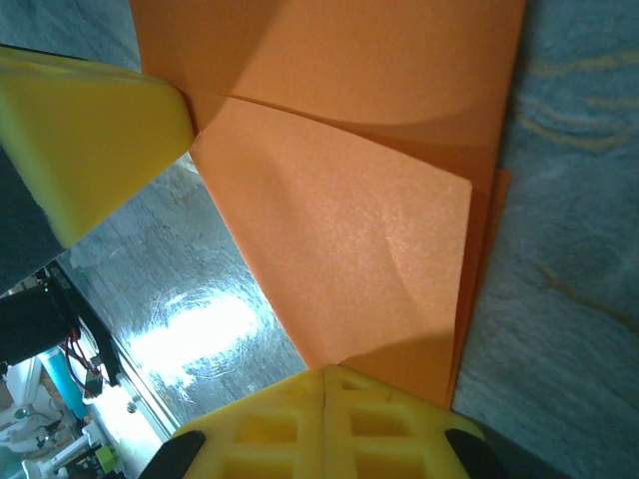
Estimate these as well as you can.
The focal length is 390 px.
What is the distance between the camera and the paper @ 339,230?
7 cm
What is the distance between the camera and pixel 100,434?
71 cm
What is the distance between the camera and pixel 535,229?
5 cm
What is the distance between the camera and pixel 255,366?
13 cm
